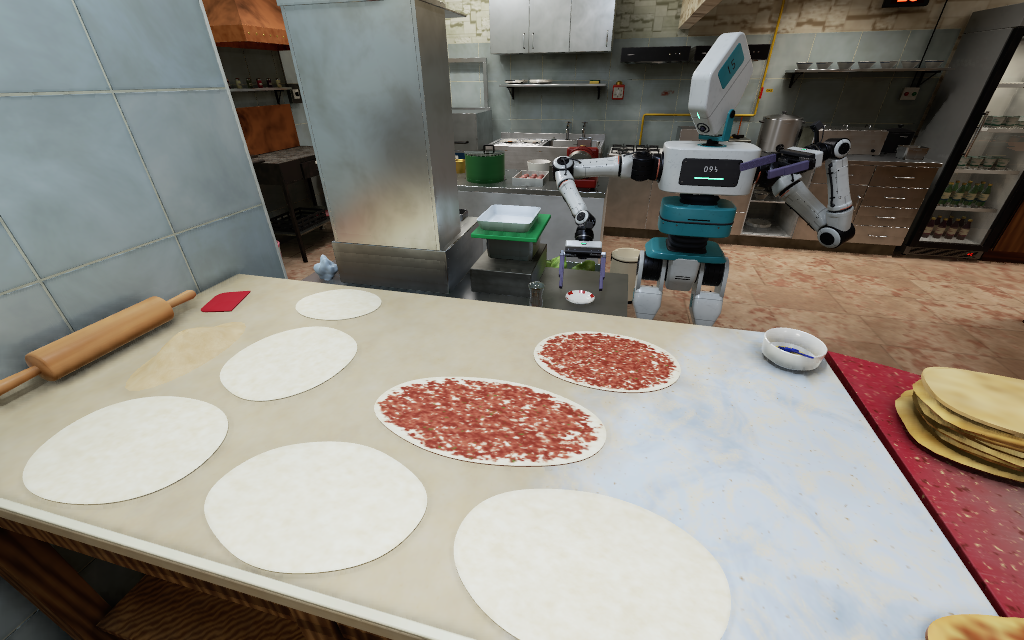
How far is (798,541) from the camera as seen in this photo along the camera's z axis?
629mm

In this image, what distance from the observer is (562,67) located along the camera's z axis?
4.379m

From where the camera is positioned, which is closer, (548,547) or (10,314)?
(548,547)

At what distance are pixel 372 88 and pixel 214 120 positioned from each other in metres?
0.585

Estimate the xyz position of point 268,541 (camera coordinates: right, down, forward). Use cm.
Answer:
(-37.3, 33.9, 63.4)

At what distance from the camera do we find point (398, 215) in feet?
4.675

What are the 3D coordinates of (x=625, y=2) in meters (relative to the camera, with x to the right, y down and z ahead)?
(1.095, -3.063, 3.993)

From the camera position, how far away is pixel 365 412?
2.891 ft

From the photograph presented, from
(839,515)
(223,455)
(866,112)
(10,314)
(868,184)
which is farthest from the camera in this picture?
(866,112)

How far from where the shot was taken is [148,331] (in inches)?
45.58

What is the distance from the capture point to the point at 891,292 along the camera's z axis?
331.3cm

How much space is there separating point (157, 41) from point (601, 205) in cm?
209.6

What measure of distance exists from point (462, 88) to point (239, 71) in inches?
85.52

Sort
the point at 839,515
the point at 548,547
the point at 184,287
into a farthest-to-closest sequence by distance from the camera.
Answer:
1. the point at 184,287
2. the point at 839,515
3. the point at 548,547

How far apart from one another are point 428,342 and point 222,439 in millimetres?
488

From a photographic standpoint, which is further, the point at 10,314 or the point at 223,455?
the point at 10,314

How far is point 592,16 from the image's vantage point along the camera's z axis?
3.846m

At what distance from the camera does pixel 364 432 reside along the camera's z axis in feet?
2.728

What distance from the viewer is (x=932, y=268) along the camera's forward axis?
146.17 inches

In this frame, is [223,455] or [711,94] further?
[711,94]

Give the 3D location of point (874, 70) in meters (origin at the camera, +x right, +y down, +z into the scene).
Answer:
(3.135, -2.158, 3.580)

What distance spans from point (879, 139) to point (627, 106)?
2.274 m

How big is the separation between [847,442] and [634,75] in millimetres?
4463
